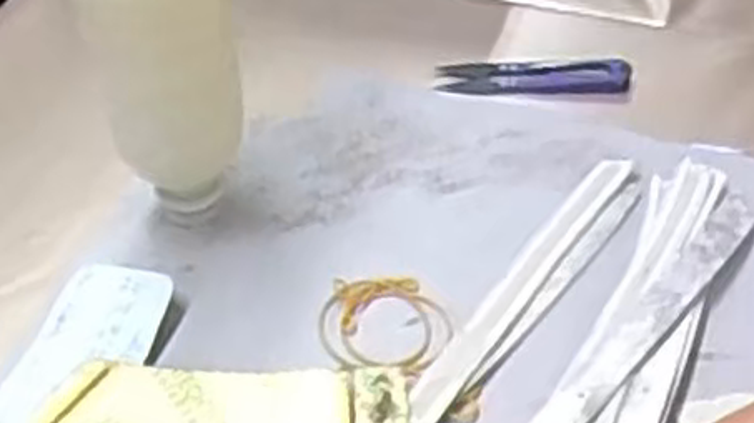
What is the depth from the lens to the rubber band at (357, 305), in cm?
49.6
